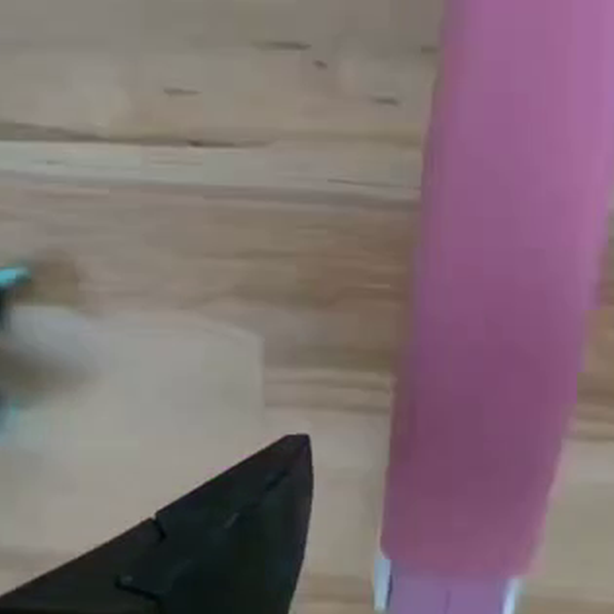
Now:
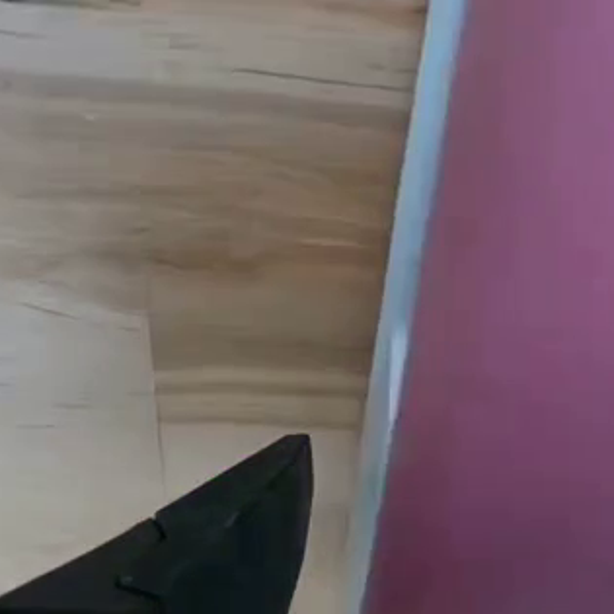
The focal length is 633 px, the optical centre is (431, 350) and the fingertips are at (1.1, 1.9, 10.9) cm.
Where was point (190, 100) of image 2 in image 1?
[297, 199]
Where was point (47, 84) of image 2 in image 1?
[210, 191]
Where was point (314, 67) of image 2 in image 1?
[370, 176]
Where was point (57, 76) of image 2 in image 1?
[218, 187]
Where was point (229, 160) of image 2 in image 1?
[322, 235]
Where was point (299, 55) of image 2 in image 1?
[360, 170]
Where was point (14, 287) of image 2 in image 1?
[181, 314]
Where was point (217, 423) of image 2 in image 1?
[303, 408]
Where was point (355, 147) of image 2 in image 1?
[398, 226]
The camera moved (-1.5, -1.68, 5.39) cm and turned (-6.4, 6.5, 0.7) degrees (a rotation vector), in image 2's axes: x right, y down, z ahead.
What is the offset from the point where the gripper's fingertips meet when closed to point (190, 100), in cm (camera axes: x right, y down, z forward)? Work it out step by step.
In image 1: (297, 199)
Lens distortion: small
Without the rotation = (297, 199) rotated by (6.4, -6.5, -0.7) degrees = (211, 118)
Disparity in x = 211 - 190 = 21 px
Pixels from centre = 211 - 431 = -220 px
Depth = (focal length * move right - pixels from centre * move ahead) / disparity = (633 * (-1.5) - (-220) * 5.39) / 21 = (-949.5 - (-1185.8)) / 21 = 236.3 / 21 = 11.3 cm
Right of the camera = (x - centre x) * depth / focal length = (190 - 431) * 11.3 / 633 = -4.3 cm
Down from the camera = (y - centre y) * depth / focal length = (100 - 350) * 11.3 / 633 = -4.5 cm
Offset = (right, down, depth) - fingertips = (-4.3, -4.5, 11.3) - (1.1, 1.9, 10.9) = (-5.4, -6.4, 0.4) cm
Between the fingers? no
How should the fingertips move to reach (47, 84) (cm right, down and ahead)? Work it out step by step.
In image 1: (210, 191)
Lens distortion: small
Without the rotation = (210, 191) rotated by (6.4, -6.5, -0.7) degrees = (113, 107)
Disparity in x = 113 - 47 = 66 px
Pixels from centre = 113 - 431 = -318 px
Depth = (focal length * move right - pixels from centre * move ahead) / disparity = (633 * (-1.5) - (-318) * 5.39) / 66 = (-949.5 - (-1714.02)) / 66 = 764.52 / 66 = 11.6 cm
Right of the camera = (x - centre x) * depth / focal length = (47 - 431) * 11.6 / 633 = -7.0 cm
Down from the camera = (y - centre y) * depth / focal length = (84 - 350) * 11.6 / 633 = -4.9 cm
Offset = (right, down, depth) - fingertips = (-7.0, -4.9, 11.6) - (1.1, 1.9, 10.9) = (-8.1, -6.8, 0.7) cm
Between the fingers? no
